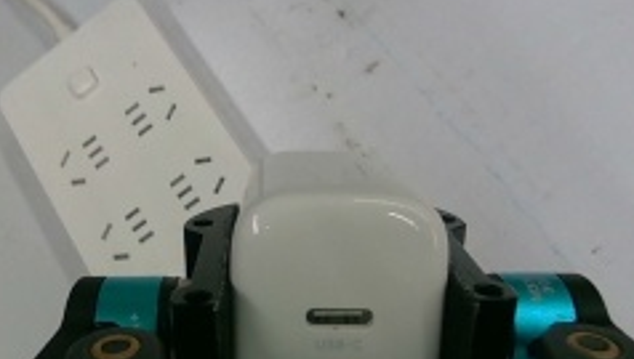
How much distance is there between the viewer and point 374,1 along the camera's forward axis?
28.5 centimetres

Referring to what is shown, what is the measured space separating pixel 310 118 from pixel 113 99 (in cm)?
9.2

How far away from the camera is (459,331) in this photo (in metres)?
0.082

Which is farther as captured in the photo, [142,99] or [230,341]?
[142,99]

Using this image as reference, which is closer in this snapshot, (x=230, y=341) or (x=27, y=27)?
(x=230, y=341)

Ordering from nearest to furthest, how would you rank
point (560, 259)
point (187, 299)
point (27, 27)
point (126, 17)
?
point (187, 299)
point (560, 259)
point (126, 17)
point (27, 27)

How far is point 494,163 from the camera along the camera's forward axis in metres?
0.260

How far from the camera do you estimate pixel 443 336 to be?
86 mm

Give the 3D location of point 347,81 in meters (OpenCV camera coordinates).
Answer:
(0.013, -0.046, 0.278)

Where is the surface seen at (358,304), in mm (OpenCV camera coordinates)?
(6, 18, 83)

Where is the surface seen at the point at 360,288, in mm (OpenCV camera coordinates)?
(6, 16, 83)

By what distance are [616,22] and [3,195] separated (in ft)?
0.995

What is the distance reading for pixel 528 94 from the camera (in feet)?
0.868

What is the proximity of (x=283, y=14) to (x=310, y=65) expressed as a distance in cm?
3.1

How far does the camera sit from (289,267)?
0.082m

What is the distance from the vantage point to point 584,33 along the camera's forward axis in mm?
268

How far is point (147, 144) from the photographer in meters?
0.253

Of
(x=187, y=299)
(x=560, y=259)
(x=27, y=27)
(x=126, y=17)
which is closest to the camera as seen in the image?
(x=187, y=299)

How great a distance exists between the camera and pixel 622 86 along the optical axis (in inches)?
10.23

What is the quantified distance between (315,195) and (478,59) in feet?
0.689

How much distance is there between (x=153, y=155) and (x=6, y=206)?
3.98 inches

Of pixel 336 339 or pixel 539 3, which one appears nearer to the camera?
pixel 336 339
